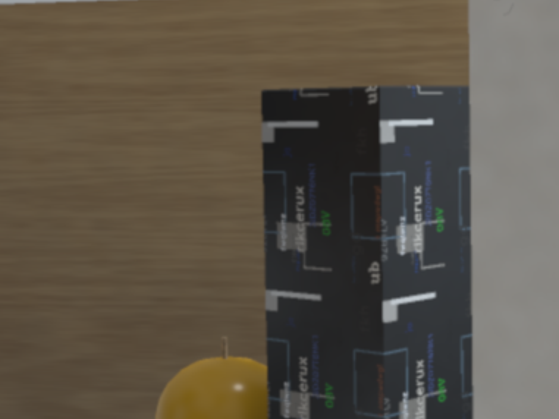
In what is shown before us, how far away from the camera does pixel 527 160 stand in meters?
0.20

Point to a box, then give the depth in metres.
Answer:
[368,305], 0.601 metres

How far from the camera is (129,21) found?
1.15 meters

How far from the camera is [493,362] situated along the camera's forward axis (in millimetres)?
209

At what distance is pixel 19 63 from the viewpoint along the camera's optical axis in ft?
3.85

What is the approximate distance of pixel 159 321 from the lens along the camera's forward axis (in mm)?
1158

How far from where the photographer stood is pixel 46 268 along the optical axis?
118.0cm

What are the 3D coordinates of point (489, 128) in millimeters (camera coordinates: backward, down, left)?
(-207, -12, -30)

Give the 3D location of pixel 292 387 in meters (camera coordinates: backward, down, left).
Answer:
(-0.635, 0.078, -0.006)

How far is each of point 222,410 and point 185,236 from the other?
0.49 metres

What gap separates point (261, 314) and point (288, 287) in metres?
0.50

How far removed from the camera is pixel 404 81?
3.582 feet

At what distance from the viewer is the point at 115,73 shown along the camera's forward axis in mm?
1152
